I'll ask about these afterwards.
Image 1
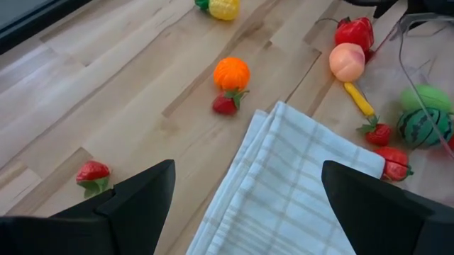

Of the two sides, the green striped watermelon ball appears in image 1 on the right.
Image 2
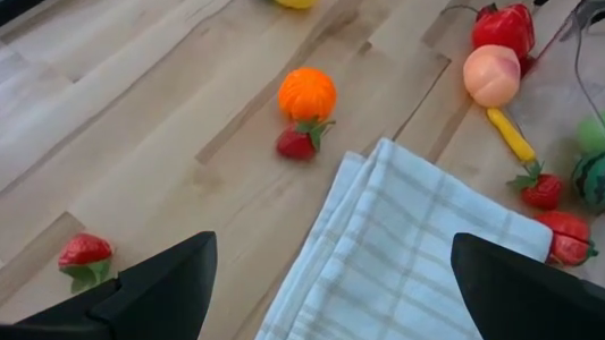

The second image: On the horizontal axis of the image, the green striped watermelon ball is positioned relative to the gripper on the right.
